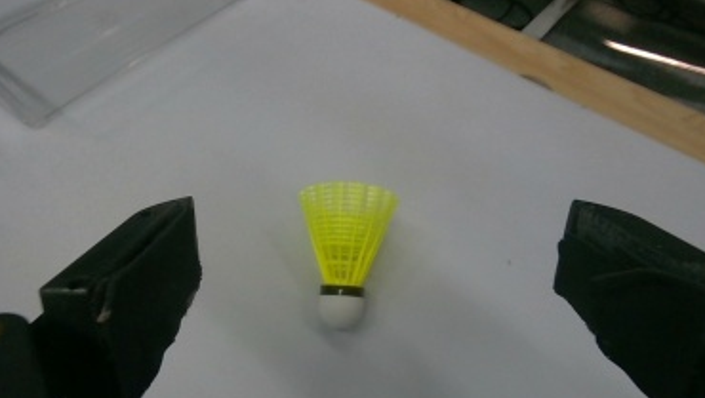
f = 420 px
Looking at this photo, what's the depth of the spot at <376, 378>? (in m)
around 0.237 m

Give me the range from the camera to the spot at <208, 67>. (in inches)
around 14.4 in

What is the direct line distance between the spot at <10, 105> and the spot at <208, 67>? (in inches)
around 6.3 in

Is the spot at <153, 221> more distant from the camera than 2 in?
yes

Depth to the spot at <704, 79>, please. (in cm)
around 126.7 cm

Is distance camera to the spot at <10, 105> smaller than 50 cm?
yes

